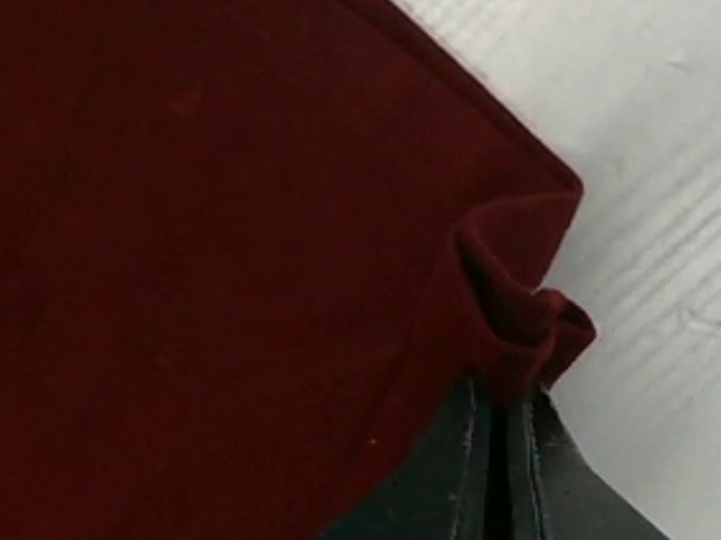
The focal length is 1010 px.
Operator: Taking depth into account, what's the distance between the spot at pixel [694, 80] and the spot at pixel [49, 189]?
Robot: 5.1 in
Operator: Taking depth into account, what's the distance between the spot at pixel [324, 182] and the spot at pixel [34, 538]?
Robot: 3.9 in
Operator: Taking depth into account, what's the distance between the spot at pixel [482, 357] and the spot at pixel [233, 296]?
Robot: 3.1 in
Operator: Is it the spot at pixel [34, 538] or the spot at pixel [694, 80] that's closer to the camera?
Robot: The spot at pixel [694, 80]
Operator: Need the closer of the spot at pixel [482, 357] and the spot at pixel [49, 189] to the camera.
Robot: The spot at pixel [482, 357]
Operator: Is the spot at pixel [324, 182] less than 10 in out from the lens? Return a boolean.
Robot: True
